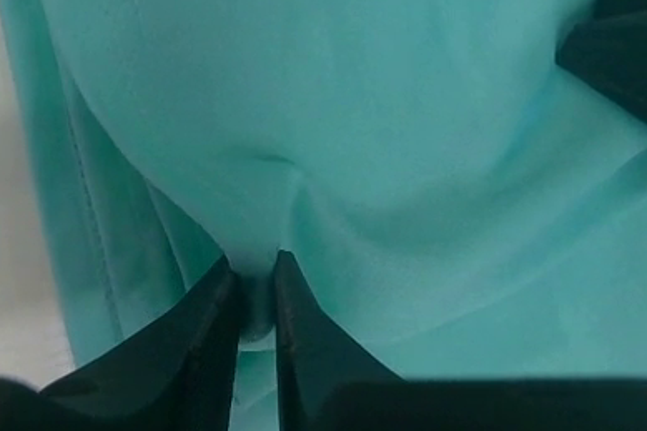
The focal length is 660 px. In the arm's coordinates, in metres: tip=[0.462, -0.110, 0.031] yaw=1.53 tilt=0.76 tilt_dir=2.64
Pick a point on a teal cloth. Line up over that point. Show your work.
Teal cloth: at (290, 2)
Where the gripper would land: (243, 254)
Offset right in the picture ~ 0.014 m
Offset up in the picture ~ 0.059 m
Picture right, in the arm's axes = (cos(yaw), sin(yaw)) = (cos(1.53), sin(1.53)) = (0.041, 0.999)
Picture up, in the arm's axes = (-sin(yaw), cos(yaw)) = (-0.999, 0.041)
Move = offset right * picture right + offset up * picture up = 0.014 * (0.041, 0.999) + 0.059 * (-0.999, 0.041) = (-0.058, 0.016) m
New position = tip + move = (0.462, -0.110) + (-0.058, 0.016) = (0.404, -0.094) m
Distance to move = sqrt((-0.058)**2 + 0.016**2) = 0.060 m
Lined up before the move (within 0.02 m)? 0.060 >= 0.02, so no
